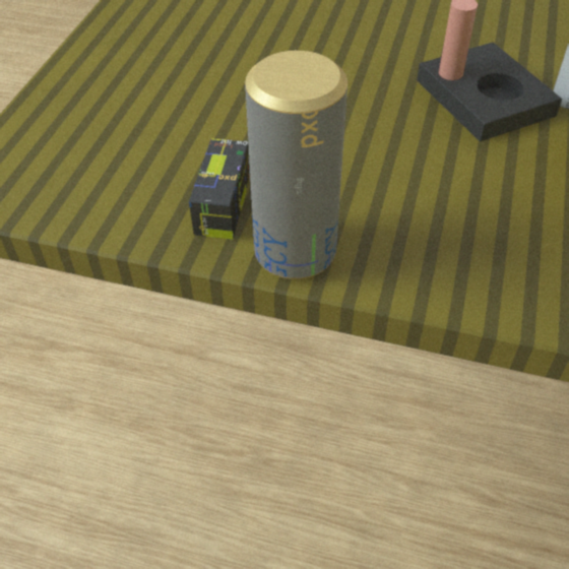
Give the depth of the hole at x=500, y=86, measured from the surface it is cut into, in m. About 0.013 m
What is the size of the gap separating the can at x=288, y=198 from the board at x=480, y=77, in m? About 0.154 m
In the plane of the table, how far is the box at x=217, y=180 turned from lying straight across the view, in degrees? About 81°
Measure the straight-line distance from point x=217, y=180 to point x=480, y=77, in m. About 0.241 m
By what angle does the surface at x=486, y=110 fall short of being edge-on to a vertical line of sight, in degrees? About 90°
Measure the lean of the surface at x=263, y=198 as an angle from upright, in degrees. About 0°
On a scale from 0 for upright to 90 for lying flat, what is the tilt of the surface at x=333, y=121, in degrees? About 0°
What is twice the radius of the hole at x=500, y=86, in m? About 0.036 m
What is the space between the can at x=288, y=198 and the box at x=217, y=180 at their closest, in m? About 0.016 m
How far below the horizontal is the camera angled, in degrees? About 49°
